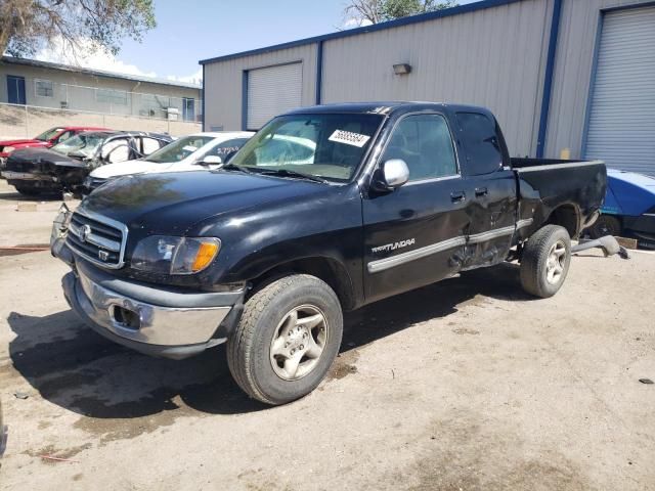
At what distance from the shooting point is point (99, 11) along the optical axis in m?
27.7

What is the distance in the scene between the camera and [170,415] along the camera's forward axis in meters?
3.26

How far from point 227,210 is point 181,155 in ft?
21.0

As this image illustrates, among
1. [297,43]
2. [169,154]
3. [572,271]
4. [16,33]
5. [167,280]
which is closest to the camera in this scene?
[167,280]

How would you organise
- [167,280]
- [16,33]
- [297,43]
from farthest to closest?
[16,33]
[297,43]
[167,280]

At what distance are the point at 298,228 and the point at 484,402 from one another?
164 centimetres

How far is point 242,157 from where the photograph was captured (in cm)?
461

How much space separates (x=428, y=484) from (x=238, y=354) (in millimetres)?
1221

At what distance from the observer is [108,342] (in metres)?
4.32

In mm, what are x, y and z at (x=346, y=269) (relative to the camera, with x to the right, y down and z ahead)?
(125, 158, 3545)

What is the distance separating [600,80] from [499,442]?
11133 millimetres

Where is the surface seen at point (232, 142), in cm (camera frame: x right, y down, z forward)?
(-161, -175, 916)

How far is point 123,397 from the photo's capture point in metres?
3.47

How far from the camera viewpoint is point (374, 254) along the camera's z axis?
3688mm

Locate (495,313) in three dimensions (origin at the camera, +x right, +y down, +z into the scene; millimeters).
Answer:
(1636, 661, 5227)

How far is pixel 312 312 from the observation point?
3396 millimetres

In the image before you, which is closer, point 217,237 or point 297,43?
point 217,237

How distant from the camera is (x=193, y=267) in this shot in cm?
292

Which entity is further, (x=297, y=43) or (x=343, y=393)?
(x=297, y=43)

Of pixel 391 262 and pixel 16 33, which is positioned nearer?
pixel 391 262

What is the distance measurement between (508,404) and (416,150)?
198 cm

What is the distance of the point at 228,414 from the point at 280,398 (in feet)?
1.08

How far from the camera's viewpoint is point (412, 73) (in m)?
15.1
